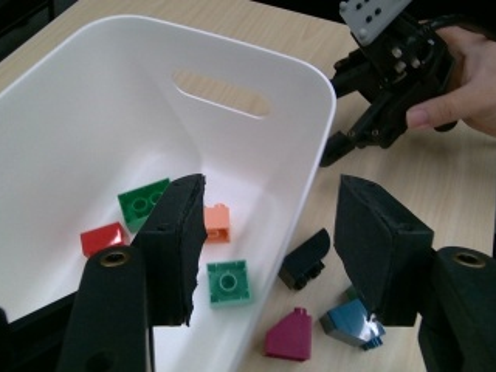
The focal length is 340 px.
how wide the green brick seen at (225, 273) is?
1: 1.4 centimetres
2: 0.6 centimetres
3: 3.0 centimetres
3
